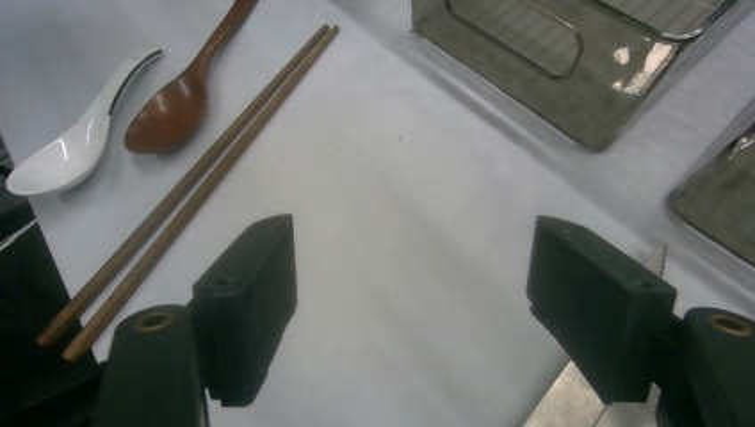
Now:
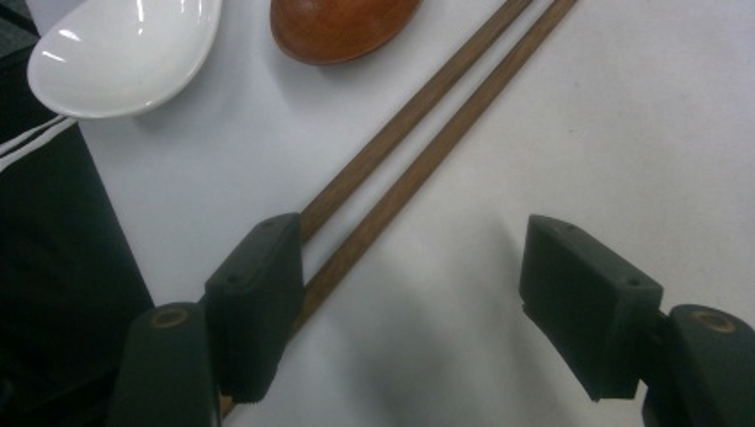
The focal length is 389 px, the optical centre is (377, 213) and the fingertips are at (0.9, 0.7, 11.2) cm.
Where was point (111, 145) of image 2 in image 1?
[49, 215]
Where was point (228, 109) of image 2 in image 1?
[111, 186]
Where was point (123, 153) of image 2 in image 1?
[57, 219]
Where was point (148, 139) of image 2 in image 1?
[70, 209]
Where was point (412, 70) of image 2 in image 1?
[202, 149]
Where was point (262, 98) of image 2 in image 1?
[129, 177]
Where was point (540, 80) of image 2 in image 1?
[264, 141]
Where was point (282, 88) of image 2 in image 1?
[139, 170]
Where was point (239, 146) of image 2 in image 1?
[116, 202]
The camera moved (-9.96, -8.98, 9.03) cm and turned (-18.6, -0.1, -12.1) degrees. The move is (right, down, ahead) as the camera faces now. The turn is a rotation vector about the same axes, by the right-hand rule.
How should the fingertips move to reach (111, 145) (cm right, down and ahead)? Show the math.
Match in image 1: (49, 215)
Lens distortion: small
With the camera's turn undone = (49, 215) rotated by (18.6, 0.1, 12.1) degrees = (44, 8)
Disparity in y = 8 - 145 = -137 px
Pixels from centre = 8 - 213 = -205 px
Depth = (focal length * move down - pixels from centre * move ahead) / disparity = (389 * (-8.98) - (-205) * 9.03) / (-137) = (-3493.22 - (-1851.15)) / (-137) = -1642.07 / (-137) = 12.0 cm
Right of the camera = (x - centre x) * depth / focal length = (111 - 377) * 12.0 / 389 = -8.2 cm
Down from the camera = (y - centre y) * depth / focal length = (145 - 213) * 12.0 / 389 = -2.1 cm
From the fingertips = (right, down, depth) - fingertips = (-8.2, -2.1, 12.0) - (0.9, 0.7, 11.2) = (-9.1, -2.8, 0.8) cm
Would closing now pinch that exact spot? no
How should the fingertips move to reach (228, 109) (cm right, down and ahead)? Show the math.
Match in image 1: (111, 186)
Lens distortion: small
With the camera's turn undone = (111, 186) rotated by (18.6, 0.1, 12.1) degrees = (111, -11)
Disparity in y = -11 - 109 = -120 px
Pixels from centre = -11 - 213 = -224 px
Depth = (focal length * move down - pixels from centre * move ahead) / disparity = (389 * (-8.98) - (-224) * 9.03) / (-120) = (-3493.22 - (-2022.72)) / (-120) = -1470.5 / (-120) = 12.3 cm
Right of the camera = (x - centre x) * depth / focal length = (228 - 377) * 12.3 / 389 = -4.7 cm
Down from the camera = (y - centre y) * depth / focal length = (109 - 213) * 12.3 / 389 = -3.3 cm
From the fingertips = (right, down, depth) - fingertips = (-4.7, -3.3, 12.3) - (0.9, 0.7, 11.2) = (-5.6, -4.0, 1.1) cm
Would closing now pinch that exact spot? no
